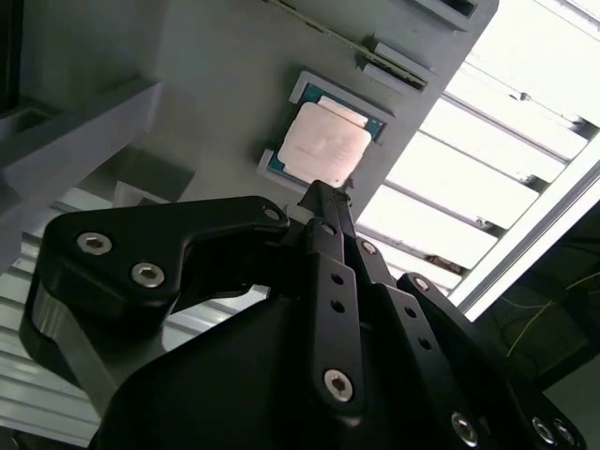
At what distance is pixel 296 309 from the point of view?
87 mm

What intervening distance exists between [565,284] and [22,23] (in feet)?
5.08

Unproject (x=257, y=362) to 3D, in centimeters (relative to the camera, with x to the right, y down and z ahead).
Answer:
(-0.8, 2.6, 6.9)

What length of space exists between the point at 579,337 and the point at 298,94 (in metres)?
1.77

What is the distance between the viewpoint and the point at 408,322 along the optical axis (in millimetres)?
88

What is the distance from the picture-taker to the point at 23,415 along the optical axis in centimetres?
40.3

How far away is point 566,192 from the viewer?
0.24 metres

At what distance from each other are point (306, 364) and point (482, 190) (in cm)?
21.8

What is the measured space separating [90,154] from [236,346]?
12.8 cm

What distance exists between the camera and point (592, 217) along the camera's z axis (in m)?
1.11

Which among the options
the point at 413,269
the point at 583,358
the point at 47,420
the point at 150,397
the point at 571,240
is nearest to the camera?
the point at 150,397

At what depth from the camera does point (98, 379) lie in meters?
0.06

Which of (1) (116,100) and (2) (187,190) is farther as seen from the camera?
(2) (187,190)

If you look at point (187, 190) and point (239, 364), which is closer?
point (239, 364)

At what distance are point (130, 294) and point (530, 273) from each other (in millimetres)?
1442

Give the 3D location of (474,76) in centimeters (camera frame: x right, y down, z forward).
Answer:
(9.8, -8.2, 20.5)

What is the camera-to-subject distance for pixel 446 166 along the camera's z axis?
0.23 m

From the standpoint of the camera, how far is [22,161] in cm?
11.4

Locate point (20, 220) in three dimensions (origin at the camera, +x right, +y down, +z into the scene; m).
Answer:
(-0.082, -0.001, 0.108)

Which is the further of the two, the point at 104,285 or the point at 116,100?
the point at 116,100

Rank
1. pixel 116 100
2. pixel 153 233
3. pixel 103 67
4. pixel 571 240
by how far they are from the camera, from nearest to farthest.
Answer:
pixel 153 233 → pixel 116 100 → pixel 103 67 → pixel 571 240

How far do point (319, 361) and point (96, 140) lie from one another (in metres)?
0.14

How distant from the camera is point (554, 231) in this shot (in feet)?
0.83
